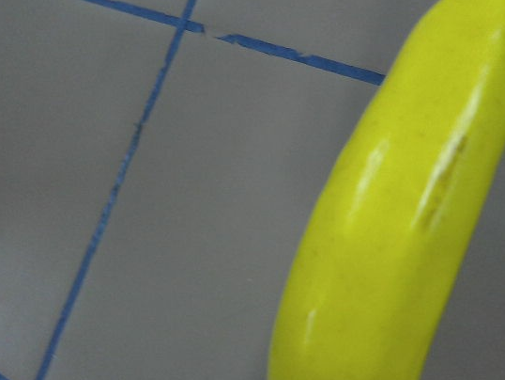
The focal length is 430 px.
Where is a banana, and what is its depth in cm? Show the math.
Pixel: (388, 234)
Edges: (329, 175), (473, 228)
Size in the image = √((473 - 329)² + (228 - 175)²) = 153 px
Actual size ≈ 4.2 cm
Depth = focal length × actual size / size in the image = 430 × 4.2 / 153 = 11.8 cm
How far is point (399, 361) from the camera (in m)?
0.112
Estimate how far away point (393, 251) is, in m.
0.109
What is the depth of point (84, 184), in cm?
43.9
